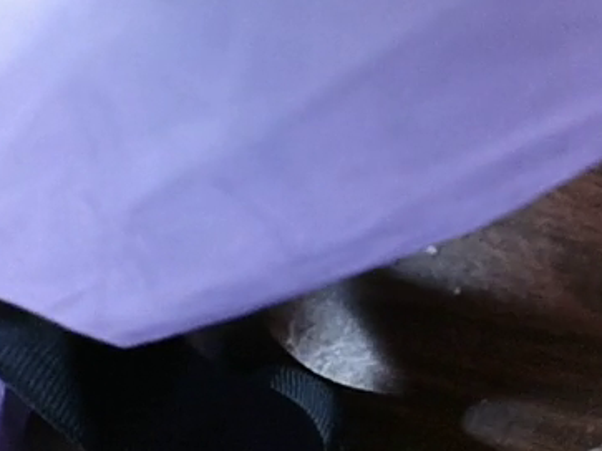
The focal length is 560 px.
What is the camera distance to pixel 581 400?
85mm

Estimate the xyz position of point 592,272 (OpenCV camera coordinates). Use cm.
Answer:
(4.6, 0.8, 8.2)

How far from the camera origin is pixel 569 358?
0.086 m

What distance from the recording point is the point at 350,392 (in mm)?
108

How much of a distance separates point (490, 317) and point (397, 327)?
17 millimetres

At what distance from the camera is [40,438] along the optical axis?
177 millimetres

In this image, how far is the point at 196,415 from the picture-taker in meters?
0.099

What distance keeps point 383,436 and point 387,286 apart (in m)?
0.031

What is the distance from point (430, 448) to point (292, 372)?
3.2 centimetres

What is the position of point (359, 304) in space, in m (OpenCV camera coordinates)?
(0.011, 0.015, 0.104)

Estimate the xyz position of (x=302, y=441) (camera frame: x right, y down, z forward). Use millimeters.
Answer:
(0, 38, 94)

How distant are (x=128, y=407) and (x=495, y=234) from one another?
0.070 m

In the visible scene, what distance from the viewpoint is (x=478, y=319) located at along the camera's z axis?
93 millimetres

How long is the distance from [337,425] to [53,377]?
0.180 ft

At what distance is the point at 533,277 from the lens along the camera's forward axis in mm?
87

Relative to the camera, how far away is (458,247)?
9.3cm

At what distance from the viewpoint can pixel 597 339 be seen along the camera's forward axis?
0.271 feet

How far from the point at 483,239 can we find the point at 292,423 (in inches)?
1.85
